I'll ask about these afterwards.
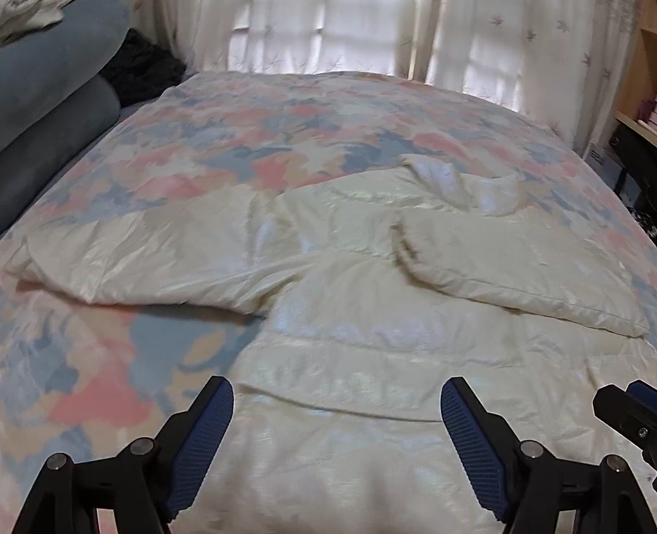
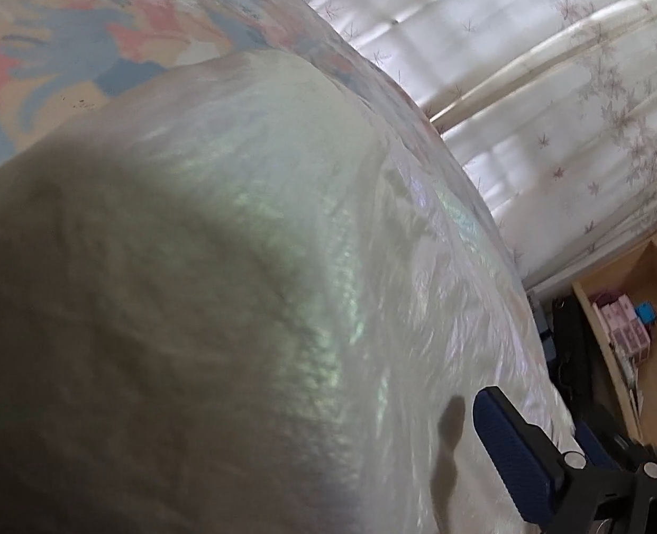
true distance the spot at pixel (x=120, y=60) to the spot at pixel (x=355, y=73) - 21.4 inches
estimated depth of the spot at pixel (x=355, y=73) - 22.9 inches
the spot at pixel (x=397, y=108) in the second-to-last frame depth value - 32.7 inches
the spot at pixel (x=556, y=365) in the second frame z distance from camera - 38.8 inches
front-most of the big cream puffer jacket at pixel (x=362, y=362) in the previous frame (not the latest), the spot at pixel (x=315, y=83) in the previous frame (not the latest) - the big cream puffer jacket at pixel (x=362, y=362) in the previous frame (not the latest)
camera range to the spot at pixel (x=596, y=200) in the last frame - 37.7 inches
